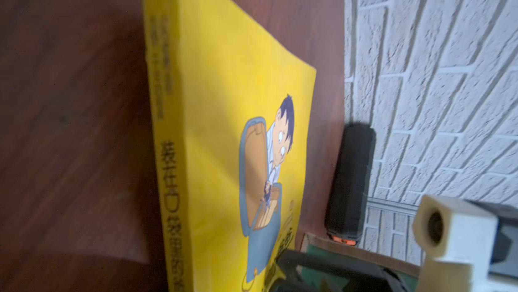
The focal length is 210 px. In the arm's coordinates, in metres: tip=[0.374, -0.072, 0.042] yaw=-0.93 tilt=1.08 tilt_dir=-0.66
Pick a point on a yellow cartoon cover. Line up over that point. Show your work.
Yellow cartoon cover: at (231, 87)
Going straight down, the gripper lands at: (228, 273)
Offset right in the image ~ 0.000 m
Offset up in the image ~ 0.080 m
Image right, in the arm's axes = (cos(yaw), sin(yaw)) = (cos(-0.93), sin(-0.93)) = (0.598, -0.802)
Image up, in the arm's axes = (-sin(yaw), cos(yaw)) = (0.802, 0.598)
Move = offset right * image right + offset up * image up = 0.000 * (0.598, -0.802) + 0.080 * (0.802, 0.598) = (0.064, 0.048) m
Target = tip + move = (0.374, -0.072) + (0.064, 0.048) = (0.438, -0.024) m
Length of the move = sqrt(0.064**2 + 0.048**2) = 0.080 m
Already lined up (within 0.02 m)? 0.080 >= 0.02, so no
